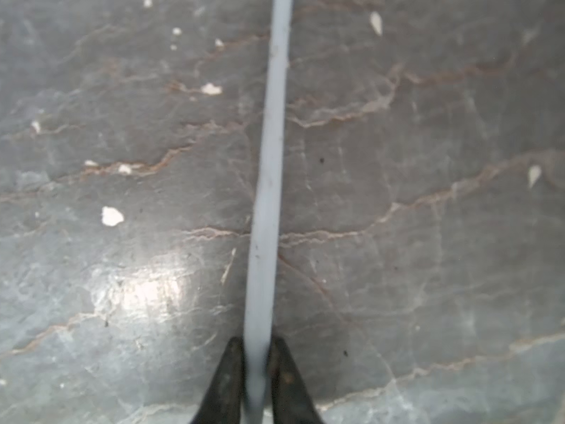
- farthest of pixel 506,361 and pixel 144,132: Pixel 506,361
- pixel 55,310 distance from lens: 8.3 centimeters
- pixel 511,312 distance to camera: 10.7 centimeters
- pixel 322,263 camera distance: 9.4 centimeters
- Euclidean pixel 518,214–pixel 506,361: 5.9 centimeters
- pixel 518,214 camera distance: 10.1 centimeters
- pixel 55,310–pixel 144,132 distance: 7.3 centimeters
